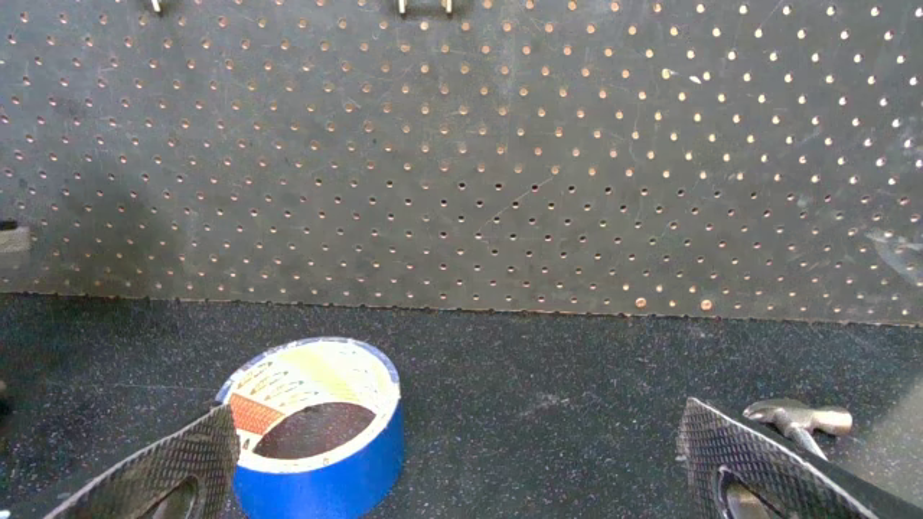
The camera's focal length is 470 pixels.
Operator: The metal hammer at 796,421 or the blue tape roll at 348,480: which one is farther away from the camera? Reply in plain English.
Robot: The more distant is the metal hammer.
